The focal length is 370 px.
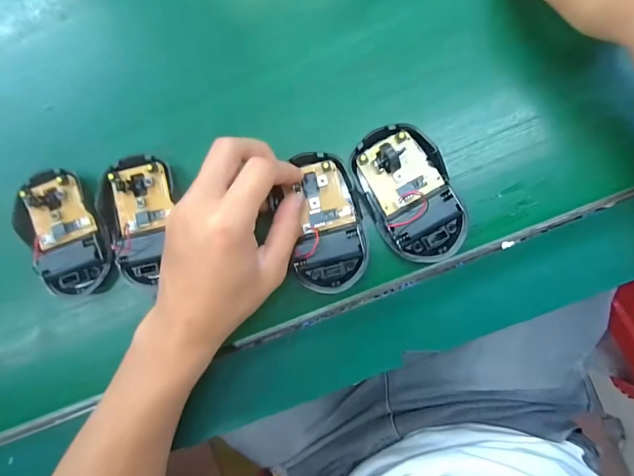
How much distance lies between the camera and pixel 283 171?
23.1 centimetres

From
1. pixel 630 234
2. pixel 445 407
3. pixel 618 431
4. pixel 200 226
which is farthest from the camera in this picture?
pixel 618 431

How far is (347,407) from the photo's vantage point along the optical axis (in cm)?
44.8

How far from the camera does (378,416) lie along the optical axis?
0.43m

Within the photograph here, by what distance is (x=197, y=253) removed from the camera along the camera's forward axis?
0.21 m

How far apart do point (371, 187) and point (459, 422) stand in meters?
0.30

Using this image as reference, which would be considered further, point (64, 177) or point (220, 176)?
point (64, 177)

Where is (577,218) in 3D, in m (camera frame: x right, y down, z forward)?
(0.182, -0.014, 0.261)

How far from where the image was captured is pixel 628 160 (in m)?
0.26

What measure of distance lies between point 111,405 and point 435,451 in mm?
306

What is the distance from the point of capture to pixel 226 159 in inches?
8.60

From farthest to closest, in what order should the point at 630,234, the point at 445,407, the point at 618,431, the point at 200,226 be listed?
the point at 618,431
the point at 445,407
the point at 630,234
the point at 200,226

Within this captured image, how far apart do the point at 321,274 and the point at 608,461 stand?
1.16 meters

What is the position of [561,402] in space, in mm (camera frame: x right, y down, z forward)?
(274, 184, 419)

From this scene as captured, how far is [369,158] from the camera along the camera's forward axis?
26.2 cm

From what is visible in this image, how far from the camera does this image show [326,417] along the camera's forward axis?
450mm

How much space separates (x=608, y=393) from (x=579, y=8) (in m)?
1.16

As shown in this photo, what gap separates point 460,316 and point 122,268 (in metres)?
0.25

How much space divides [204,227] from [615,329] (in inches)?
40.12

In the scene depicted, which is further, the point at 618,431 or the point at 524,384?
the point at 618,431

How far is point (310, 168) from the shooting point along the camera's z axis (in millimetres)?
265

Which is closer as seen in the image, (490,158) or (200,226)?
(200,226)

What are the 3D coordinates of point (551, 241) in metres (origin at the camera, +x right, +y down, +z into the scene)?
(0.162, 0.002, 0.258)
